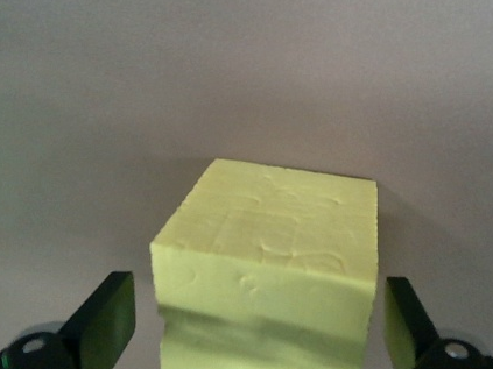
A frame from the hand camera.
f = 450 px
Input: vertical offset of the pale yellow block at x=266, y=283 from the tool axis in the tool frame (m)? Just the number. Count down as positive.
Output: -0.024
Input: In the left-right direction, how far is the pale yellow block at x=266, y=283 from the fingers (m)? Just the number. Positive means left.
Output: -0.004
